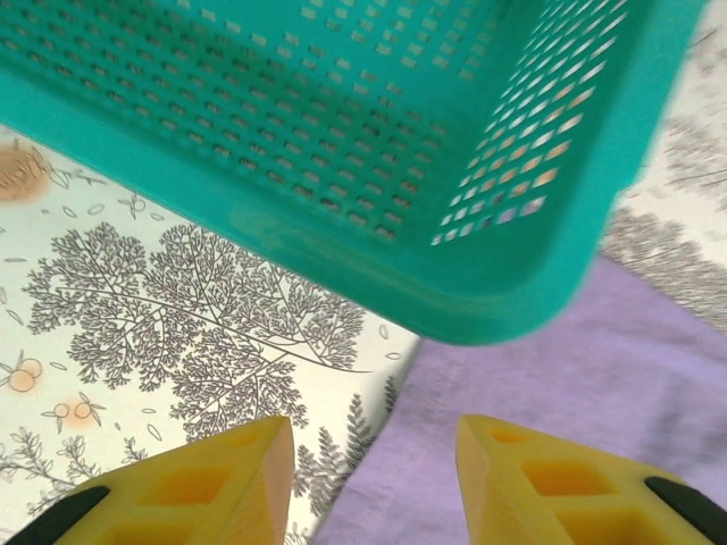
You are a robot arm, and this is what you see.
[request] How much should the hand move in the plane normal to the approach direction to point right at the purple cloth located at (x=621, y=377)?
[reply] The alignment correction needed for the purple cloth located at (x=621, y=377) in the gripper frame is 4.8 in right and 2.7 in down.
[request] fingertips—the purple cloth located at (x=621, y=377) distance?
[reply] The fingertips are 6.9 in from the purple cloth located at (x=621, y=377).
